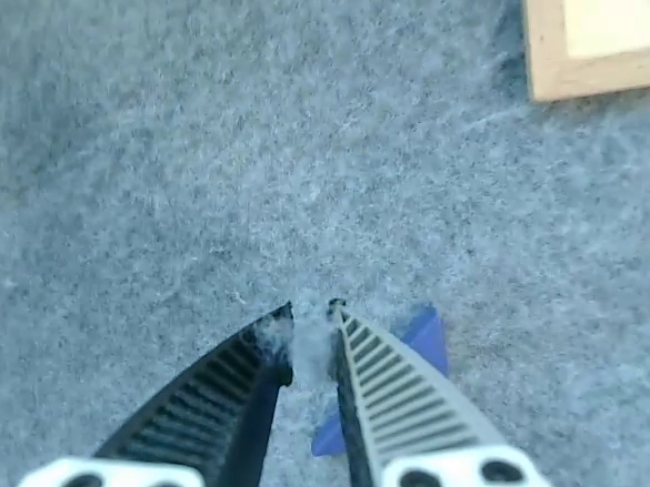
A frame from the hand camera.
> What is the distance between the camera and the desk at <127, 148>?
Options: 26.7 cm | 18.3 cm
18.3 cm
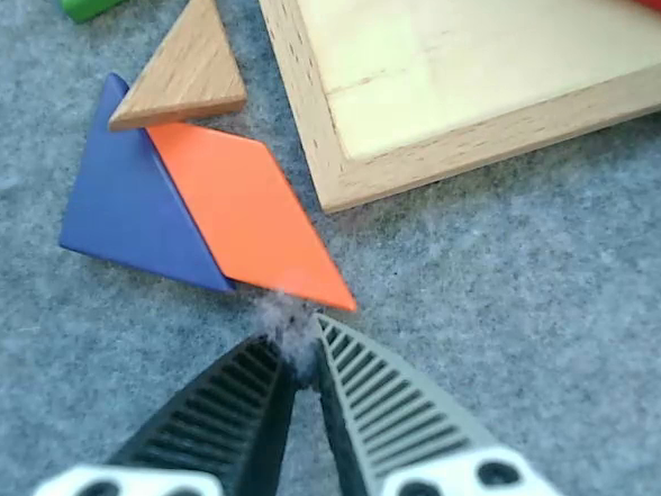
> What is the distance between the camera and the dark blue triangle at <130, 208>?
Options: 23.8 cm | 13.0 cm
13.0 cm
